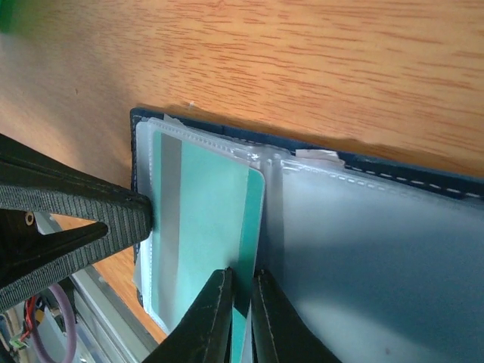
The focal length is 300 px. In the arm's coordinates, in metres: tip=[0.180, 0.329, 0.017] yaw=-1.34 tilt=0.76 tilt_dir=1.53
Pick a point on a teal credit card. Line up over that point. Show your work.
Teal credit card: at (207, 200)
Spot straight below the gripper: (241, 284)
Gap right in the picture ≈ -0.013 m
Gap up in the picture ≈ 0.026 m
Picture right, in the arm's axes = (cos(yaw), sin(yaw)) = (cos(-1.34), sin(-1.34)) = (0.229, -0.973)
Picture up, in the arm's axes = (-sin(yaw), cos(yaw)) = (0.973, 0.229)
Move = gap right × picture right + gap up × picture up = -0.013 × (0.229, -0.973) + 0.026 × (0.973, 0.229) = (0.022, 0.019) m
Goal = tip + move = (0.180, 0.329) + (0.022, 0.019) = (0.202, 0.348) m
Length of the move = √(0.022² + 0.019²) = 0.029 m
Lined up before the move (within 0.02 m)? 0.029 ≥ 0.02, so no
